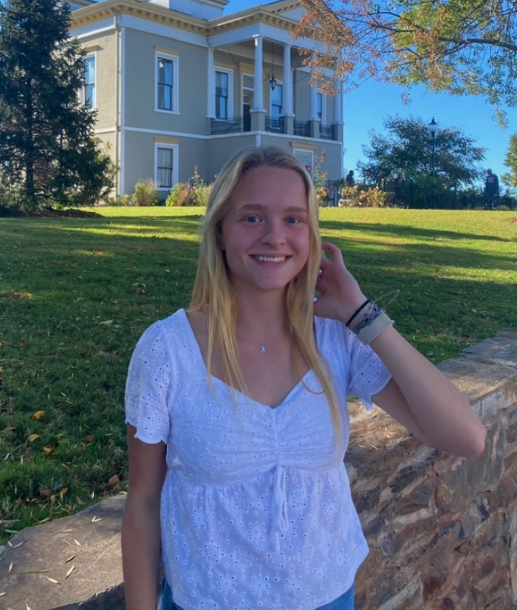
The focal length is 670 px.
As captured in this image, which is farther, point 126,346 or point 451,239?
point 451,239

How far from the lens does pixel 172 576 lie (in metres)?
1.63

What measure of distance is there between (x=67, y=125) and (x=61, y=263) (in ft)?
36.5

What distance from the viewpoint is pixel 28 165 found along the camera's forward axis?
55.6 ft

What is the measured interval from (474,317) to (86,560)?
4.99m

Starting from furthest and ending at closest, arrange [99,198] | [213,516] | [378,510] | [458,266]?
[99,198] → [458,266] → [378,510] → [213,516]

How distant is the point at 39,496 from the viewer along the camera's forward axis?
2.71 meters

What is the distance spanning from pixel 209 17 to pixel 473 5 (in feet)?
63.4

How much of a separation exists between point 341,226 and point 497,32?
4.56 m

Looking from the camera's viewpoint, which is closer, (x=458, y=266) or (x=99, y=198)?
(x=458, y=266)

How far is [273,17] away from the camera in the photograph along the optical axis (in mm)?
26993

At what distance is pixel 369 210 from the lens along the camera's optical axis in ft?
59.4

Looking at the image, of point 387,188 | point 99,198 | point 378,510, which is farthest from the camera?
point 387,188

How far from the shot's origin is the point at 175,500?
5.35 feet

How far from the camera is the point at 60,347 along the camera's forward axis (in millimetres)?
4388

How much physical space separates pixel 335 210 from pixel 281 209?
16269 millimetres

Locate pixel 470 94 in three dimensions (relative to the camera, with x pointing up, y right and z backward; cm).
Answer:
(433, 435, -1384)

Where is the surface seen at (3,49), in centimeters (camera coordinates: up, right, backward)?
(640, -638, -1693)

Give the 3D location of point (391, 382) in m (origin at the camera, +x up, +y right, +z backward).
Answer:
(-0.21, 0.36, -1.81)

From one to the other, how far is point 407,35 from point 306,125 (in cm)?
1834

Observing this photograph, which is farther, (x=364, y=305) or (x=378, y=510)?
(x=378, y=510)

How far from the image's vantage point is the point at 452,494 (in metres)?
3.23

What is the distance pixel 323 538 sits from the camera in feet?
5.44
